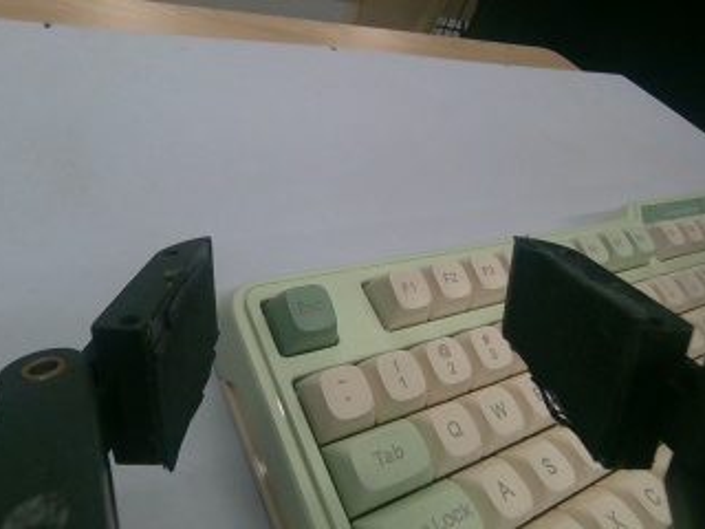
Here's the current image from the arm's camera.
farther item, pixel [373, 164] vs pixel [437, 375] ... pixel [373, 164]
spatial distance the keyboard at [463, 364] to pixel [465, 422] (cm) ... 2
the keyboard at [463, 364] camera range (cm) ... 15
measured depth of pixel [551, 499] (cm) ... 14
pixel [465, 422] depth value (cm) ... 14
